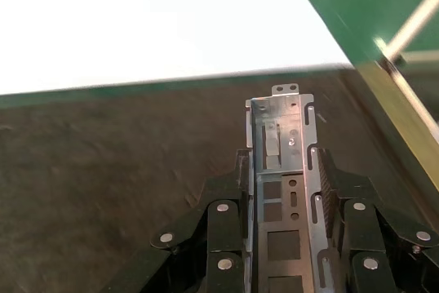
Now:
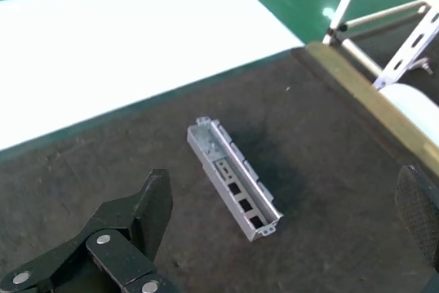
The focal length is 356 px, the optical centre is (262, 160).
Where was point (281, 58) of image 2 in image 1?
[324, 76]
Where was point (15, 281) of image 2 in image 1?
on the gripper
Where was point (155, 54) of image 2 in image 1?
[162, 32]
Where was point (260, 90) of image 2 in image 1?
hidden
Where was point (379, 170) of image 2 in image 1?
hidden
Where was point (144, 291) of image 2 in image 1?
on the gripper
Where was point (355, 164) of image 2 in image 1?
hidden
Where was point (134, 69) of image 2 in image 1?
[126, 44]
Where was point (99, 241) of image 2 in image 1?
on the gripper
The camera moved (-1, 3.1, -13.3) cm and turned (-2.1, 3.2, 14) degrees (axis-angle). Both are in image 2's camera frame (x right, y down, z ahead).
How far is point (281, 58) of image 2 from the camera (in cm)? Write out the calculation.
Match in image 1: (324, 76)
Lens distortion: small
Without the rotation = (324, 76) rotated by (2.1, -3.2, -14) degrees = (281, 53)
Shift in y = 53 - 58 = -5 px, too small to triangulate
Depth by eye ≈ 51.4 cm
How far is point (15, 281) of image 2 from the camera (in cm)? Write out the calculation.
Match in image 1: it moves with the camera, so can't triangulate
Depth by eye ≈ 9.0 cm
